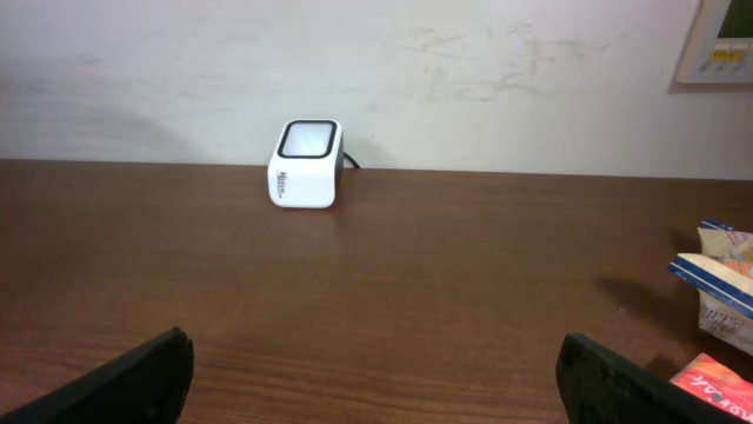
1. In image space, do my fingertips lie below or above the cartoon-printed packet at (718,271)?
below
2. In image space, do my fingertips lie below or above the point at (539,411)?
above
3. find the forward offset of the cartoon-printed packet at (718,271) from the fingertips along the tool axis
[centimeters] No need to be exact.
around 16 cm
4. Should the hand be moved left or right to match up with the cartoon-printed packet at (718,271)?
right
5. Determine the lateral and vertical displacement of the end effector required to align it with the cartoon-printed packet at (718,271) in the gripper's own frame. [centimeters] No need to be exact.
25 cm to the right / 8 cm down
